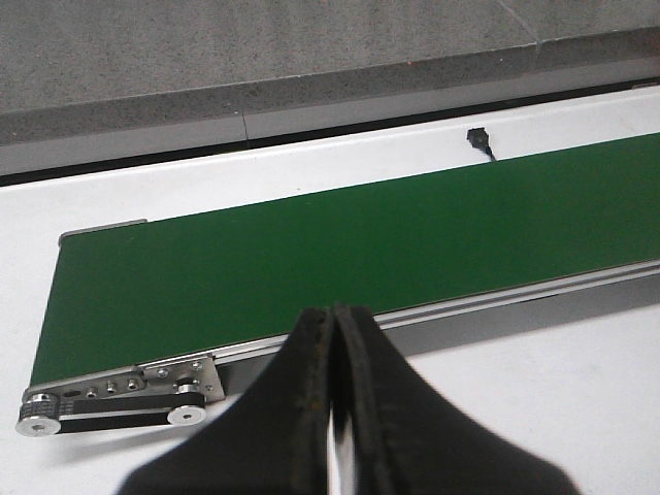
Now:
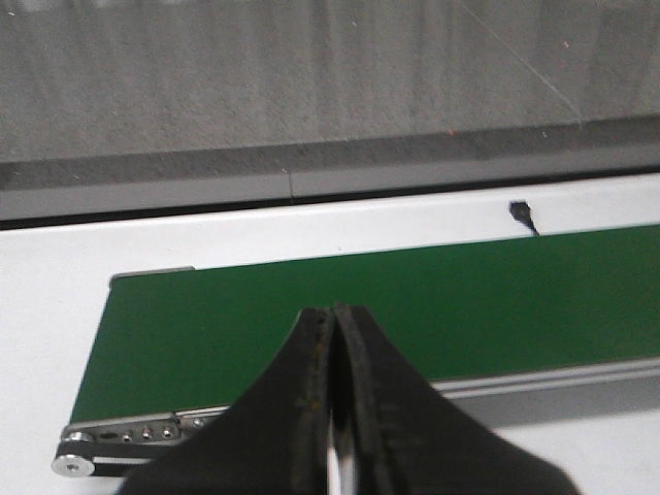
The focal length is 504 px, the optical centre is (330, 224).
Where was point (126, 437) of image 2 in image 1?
[90, 393]
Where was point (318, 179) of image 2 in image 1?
[273, 121]
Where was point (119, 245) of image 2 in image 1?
[69, 203]
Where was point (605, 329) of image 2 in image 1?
[563, 248]
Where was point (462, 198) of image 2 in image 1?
[422, 131]
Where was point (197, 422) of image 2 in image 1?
[161, 371]
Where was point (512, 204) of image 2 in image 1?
[470, 132]
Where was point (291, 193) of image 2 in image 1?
[246, 136]
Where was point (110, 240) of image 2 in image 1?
[60, 198]
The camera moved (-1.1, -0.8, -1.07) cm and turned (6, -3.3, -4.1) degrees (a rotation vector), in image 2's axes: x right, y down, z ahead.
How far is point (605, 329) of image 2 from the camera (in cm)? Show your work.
Match in image 1: (563, 248)
Lens distortion: small
With the camera's turn undone = (563, 248) rotated by (-6, 3.3, 4.1) degrees = (598, 321)
Shift in y = 321 − 329 = -8 px, too small to triangulate
Estimated depth ≈ 41.2 cm
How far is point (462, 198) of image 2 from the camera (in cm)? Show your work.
Match in image 1: (422, 131)
Lens distortion: small
With the camera's turn undone = (422, 131) rotated by (-6, 3.3, 4.1) degrees = (456, 192)
Shift in x = 456 − 462 = -6 px, too small to triangulate
Estimated depth ≈ 67.4 cm
